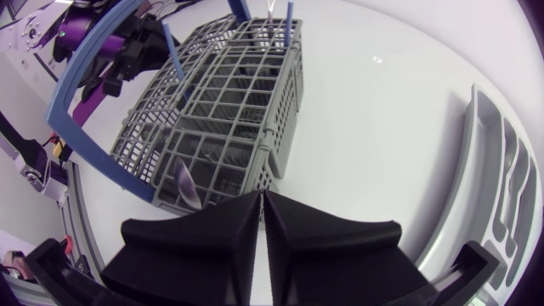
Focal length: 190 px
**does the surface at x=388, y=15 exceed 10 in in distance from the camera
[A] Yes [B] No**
A

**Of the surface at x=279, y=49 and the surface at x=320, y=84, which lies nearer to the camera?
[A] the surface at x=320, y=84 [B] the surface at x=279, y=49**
B

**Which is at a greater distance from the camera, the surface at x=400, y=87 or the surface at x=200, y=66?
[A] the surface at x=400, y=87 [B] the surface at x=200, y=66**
A

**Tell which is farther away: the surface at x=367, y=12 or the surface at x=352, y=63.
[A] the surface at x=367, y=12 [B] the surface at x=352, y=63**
A

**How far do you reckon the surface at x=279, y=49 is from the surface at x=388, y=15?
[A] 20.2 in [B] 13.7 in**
A

